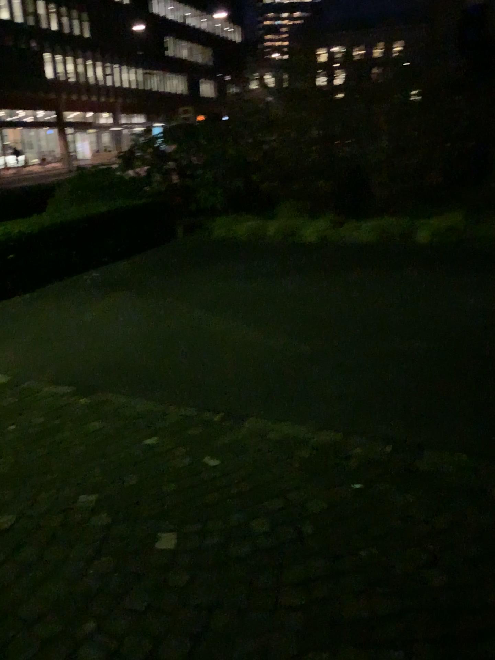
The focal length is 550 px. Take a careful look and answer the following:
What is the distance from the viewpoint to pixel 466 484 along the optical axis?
2.42 metres

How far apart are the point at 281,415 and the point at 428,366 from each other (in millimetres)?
1192

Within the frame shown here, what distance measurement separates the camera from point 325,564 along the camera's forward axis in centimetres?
200

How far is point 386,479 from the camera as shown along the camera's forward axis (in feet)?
8.14

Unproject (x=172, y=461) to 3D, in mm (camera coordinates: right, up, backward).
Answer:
(-365, -687, -2719)

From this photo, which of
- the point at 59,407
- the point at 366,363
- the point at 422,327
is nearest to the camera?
the point at 59,407

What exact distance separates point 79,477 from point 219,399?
1.02 meters

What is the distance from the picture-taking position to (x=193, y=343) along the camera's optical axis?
4.39 metres

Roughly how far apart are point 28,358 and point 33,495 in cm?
195

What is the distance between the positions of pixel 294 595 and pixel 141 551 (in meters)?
0.62

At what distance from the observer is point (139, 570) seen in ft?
6.63

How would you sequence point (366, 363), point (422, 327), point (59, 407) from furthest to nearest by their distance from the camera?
1. point (422, 327)
2. point (366, 363)
3. point (59, 407)

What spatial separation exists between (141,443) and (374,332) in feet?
7.32

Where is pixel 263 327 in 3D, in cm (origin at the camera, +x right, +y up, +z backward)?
(14, -4, -468)

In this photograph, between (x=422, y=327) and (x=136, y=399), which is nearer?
(x=136, y=399)

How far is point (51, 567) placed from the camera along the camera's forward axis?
6.75 feet

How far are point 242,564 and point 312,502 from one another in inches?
18.0

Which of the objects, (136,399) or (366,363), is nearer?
(136,399)

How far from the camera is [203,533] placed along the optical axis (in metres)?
2.19

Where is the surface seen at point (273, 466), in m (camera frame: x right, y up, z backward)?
(0.13, -0.69, -2.63)

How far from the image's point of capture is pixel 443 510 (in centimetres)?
225

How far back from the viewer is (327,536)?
214 centimetres
